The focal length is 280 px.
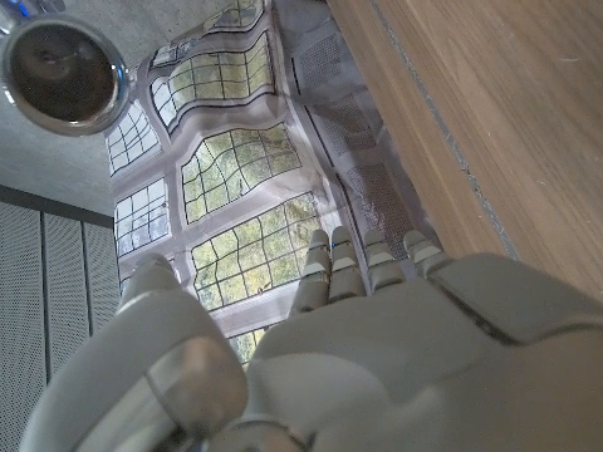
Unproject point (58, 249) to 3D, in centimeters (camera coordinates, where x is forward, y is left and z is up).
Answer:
(139.7, 123.2, -10.9)

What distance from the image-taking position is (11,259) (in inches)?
47.32

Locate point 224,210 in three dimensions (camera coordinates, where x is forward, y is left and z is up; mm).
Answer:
(685, 190, 35)

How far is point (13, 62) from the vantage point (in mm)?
264

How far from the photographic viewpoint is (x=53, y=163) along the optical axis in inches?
49.63

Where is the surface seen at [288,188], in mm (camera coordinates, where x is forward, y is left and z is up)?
(619, 30, 75)

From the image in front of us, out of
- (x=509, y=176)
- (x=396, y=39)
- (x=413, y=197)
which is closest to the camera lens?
(x=509, y=176)

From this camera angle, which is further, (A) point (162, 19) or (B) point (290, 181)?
(A) point (162, 19)

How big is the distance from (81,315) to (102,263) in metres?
0.314

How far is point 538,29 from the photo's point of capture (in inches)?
6.96

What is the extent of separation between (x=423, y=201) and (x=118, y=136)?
0.968 meters

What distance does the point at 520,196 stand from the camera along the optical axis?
0.254 m

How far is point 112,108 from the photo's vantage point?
316 millimetres

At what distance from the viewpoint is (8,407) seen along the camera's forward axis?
100.4 cm

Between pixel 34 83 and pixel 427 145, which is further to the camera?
pixel 427 145

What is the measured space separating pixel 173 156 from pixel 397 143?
0.605 metres

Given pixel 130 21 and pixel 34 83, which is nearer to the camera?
pixel 34 83

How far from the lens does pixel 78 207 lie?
1.580 m

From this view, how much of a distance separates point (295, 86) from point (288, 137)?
16.1cm

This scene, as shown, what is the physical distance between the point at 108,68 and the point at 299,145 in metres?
0.425

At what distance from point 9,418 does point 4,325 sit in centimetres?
32.0

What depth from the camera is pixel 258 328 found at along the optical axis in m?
0.595

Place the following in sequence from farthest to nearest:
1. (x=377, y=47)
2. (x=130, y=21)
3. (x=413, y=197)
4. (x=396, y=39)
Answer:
1. (x=130, y=21)
2. (x=413, y=197)
3. (x=377, y=47)
4. (x=396, y=39)
